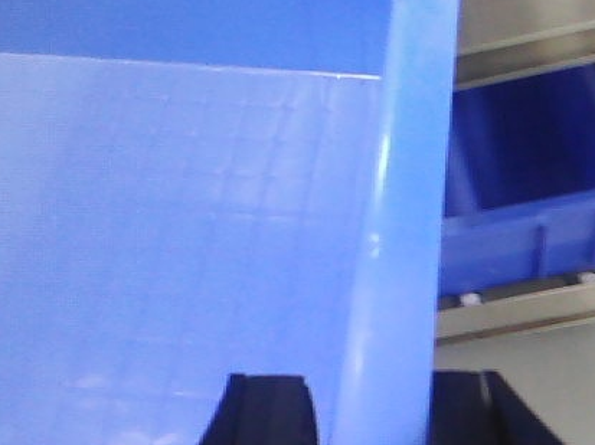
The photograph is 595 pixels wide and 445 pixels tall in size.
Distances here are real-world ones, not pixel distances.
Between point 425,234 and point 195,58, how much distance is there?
0.870 ft

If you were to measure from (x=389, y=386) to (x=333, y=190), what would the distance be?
226 mm

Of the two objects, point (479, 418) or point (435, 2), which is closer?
point (479, 418)

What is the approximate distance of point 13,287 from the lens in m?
0.325

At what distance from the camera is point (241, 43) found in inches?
13.74

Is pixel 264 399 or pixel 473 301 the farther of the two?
pixel 473 301

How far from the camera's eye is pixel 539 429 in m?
0.091

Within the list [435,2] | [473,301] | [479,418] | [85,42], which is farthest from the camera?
[473,301]

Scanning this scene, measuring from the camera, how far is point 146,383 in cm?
28.0

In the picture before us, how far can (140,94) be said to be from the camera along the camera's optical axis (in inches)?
13.95

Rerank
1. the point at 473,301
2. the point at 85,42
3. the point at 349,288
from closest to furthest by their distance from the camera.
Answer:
the point at 349,288 < the point at 85,42 < the point at 473,301

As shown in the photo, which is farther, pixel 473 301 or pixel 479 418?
pixel 473 301

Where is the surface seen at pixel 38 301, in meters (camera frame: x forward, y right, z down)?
(0.314, -0.109, 0.034)

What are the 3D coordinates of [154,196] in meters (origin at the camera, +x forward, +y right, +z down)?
(0.330, -0.064, -0.012)

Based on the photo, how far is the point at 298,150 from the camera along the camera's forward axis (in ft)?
1.098

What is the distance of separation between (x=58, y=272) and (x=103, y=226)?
2.7cm

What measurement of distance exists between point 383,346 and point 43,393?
218 millimetres

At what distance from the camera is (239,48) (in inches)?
13.83

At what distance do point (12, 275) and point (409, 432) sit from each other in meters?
0.265

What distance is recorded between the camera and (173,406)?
0.264 metres

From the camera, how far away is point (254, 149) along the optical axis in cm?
33.4

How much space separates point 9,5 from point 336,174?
0.186 m

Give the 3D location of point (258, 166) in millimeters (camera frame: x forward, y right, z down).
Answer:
(329, -18, -26)
